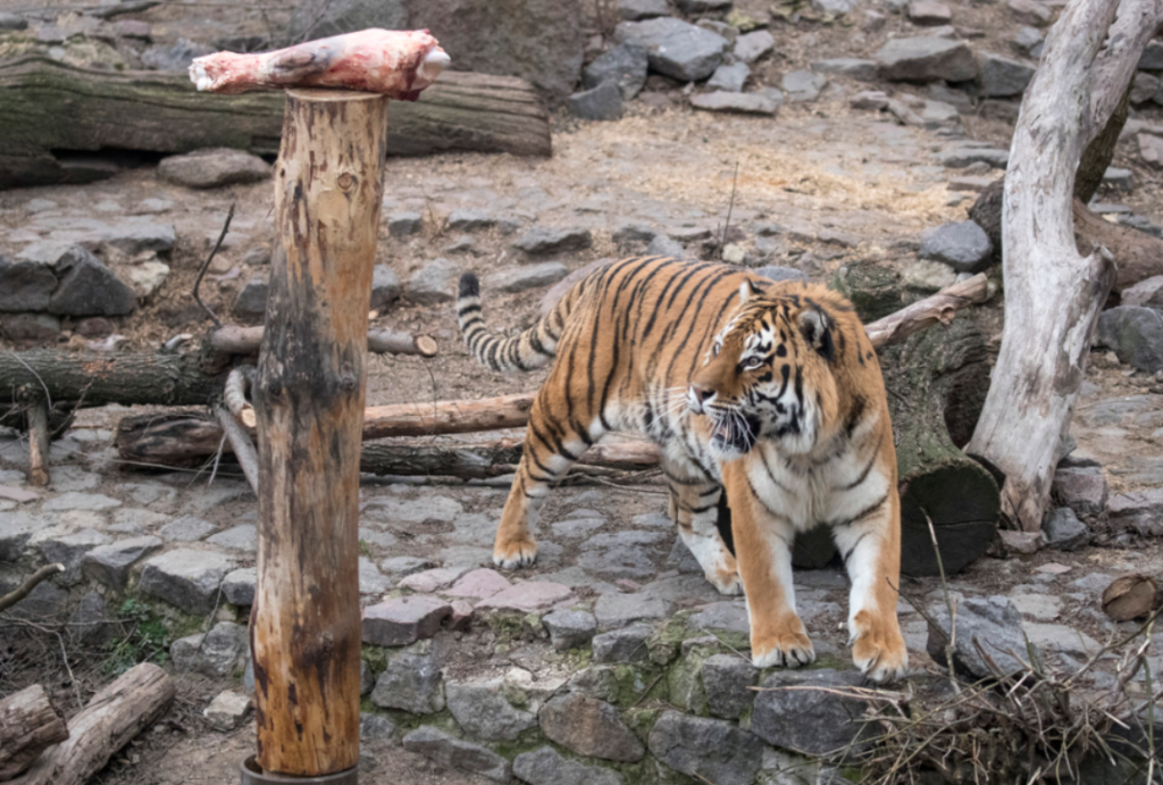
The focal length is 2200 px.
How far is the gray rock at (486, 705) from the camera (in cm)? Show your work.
Opposite edges: (447, 706), (538, 706)
Actual span ≈ 35.0 cm
Span in the image = 538 − 447 = 91 px
Depth = focal length × actual span ÷ span in the image = 2200 × 35.0 ÷ 91 = 846.2 cm
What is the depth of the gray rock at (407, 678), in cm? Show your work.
Opposite edges: (370, 695), (444, 695)
Actual span ≈ 29.1 cm
Span in the image = 444 − 370 = 74 px
Depth = focal length × actual span ÷ span in the image = 2200 × 29.1 ÷ 74 = 865.1 cm
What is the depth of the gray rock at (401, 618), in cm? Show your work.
Opposite edges: (362, 624), (451, 612)
Actual span ≈ 35.6 cm
Span in the image = √((451 − 362)² + (624 − 612)²) = 90 px
Depth = focal length × actual span ÷ span in the image = 2200 × 35.6 ÷ 90 = 870.2 cm
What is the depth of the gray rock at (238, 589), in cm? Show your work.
Opposite edges: (238, 568), (238, 606)
Actual span ≈ 16.5 cm
Span in the image = 606 − 568 = 38 px
Depth = focal length × actual span ÷ span in the image = 2200 × 16.5 ÷ 38 = 955.3 cm
